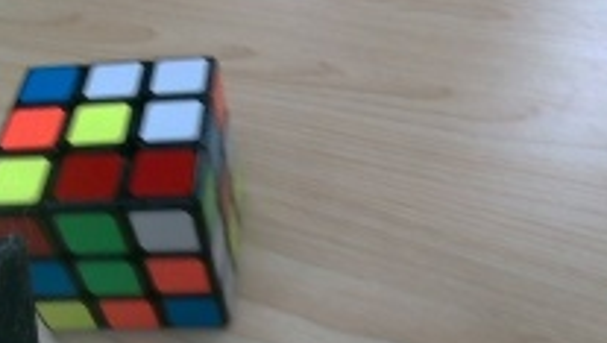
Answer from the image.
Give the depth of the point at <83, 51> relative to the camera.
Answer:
Roughly 0.284 m from the viewpoint.
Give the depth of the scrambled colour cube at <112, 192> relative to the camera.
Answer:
Roughly 0.152 m from the viewpoint.
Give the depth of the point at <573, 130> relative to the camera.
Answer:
Roughly 0.233 m from the viewpoint.
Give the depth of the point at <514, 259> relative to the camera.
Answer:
Roughly 0.196 m from the viewpoint.
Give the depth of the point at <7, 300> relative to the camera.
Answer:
Roughly 0.079 m from the viewpoint.
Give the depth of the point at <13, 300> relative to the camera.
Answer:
Roughly 0.081 m from the viewpoint.
